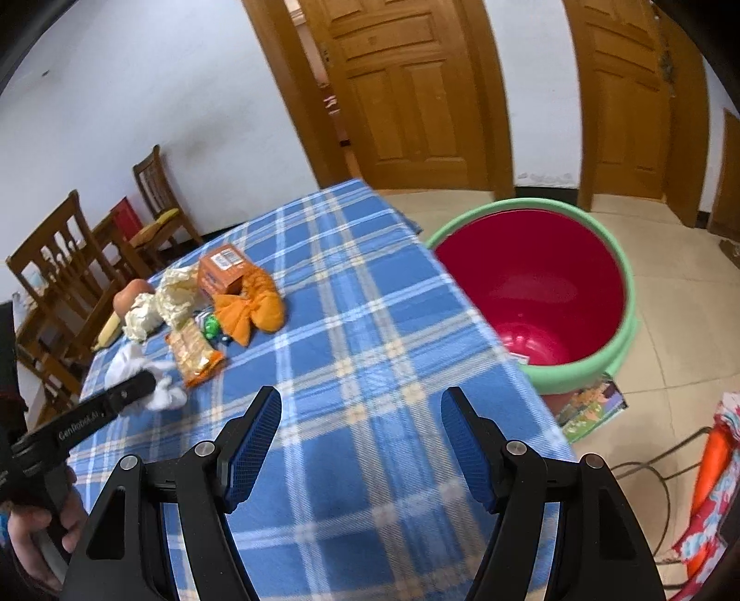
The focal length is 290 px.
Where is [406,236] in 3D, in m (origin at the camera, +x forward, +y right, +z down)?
(0.289, 0.044, -0.084)

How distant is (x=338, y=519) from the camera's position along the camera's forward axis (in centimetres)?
13.0

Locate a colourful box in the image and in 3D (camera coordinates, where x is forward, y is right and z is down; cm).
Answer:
(591, 407), at (34.0, 37.3, 14.8)

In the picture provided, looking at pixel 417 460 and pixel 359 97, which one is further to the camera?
pixel 359 97

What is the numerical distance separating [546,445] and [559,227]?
0.918 ft

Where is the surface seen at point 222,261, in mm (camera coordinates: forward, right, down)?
(248, -135, -53)

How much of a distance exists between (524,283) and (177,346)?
1.493ft

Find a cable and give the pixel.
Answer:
[655,471]

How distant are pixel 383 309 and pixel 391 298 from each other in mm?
12

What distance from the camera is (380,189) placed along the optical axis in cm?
166.4

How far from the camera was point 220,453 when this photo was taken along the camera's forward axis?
0.07 meters

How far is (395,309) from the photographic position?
0.23 meters

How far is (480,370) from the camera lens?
169mm

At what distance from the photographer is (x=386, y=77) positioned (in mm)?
1088

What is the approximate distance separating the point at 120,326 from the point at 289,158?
1.26 m

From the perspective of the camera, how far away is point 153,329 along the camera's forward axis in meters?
0.31

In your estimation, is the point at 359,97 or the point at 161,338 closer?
the point at 161,338

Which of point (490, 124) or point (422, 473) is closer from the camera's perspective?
point (422, 473)

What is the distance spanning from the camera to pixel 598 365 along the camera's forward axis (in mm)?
165
